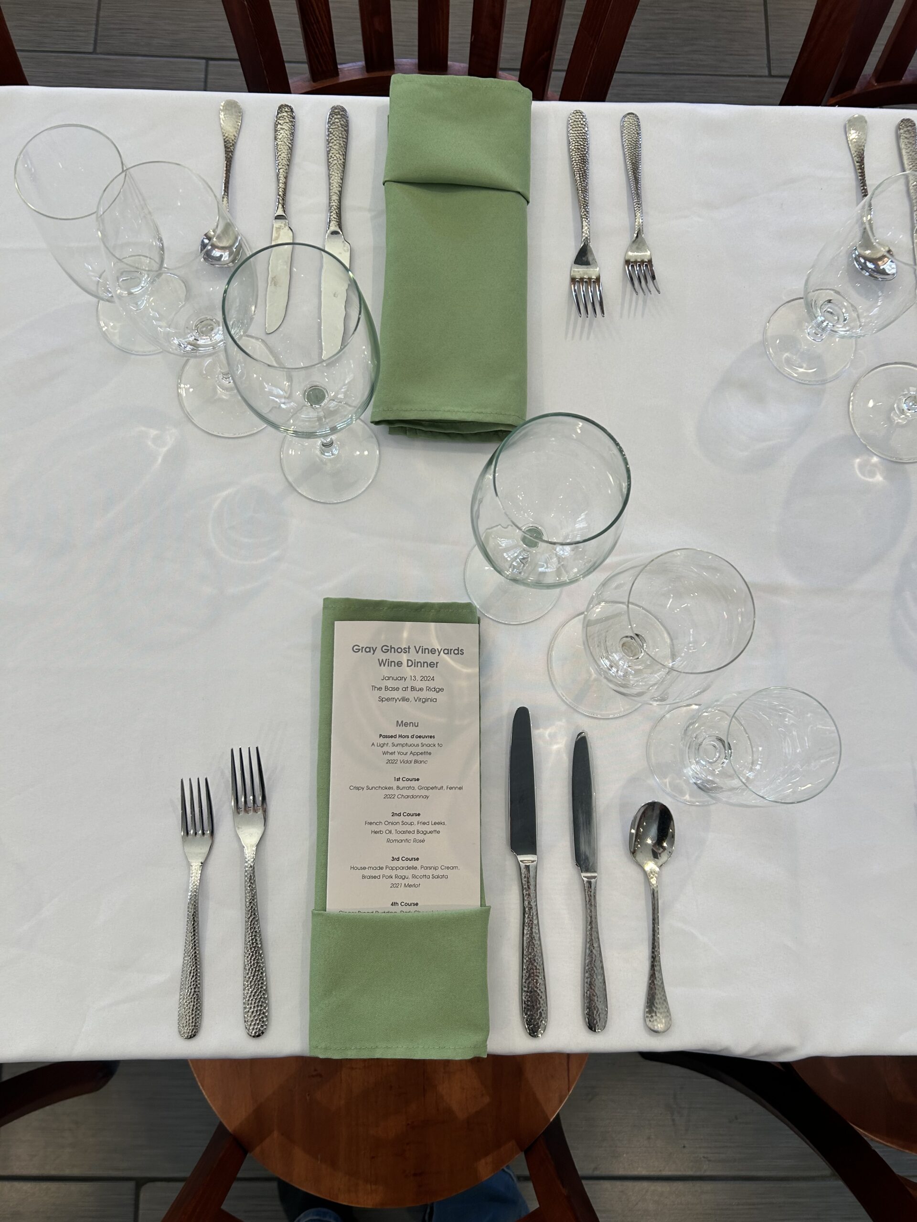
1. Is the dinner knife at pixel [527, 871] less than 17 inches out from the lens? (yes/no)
No
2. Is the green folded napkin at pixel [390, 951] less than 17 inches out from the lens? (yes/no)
No
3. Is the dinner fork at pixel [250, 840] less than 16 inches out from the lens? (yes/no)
No
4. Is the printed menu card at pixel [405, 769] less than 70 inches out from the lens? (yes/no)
Yes
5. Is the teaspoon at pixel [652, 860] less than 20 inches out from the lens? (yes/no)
No
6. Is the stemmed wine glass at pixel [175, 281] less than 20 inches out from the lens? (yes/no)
No
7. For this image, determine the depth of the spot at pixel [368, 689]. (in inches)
Roughly 29.4 inches
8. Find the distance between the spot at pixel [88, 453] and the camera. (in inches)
Roughly 31.4 inches
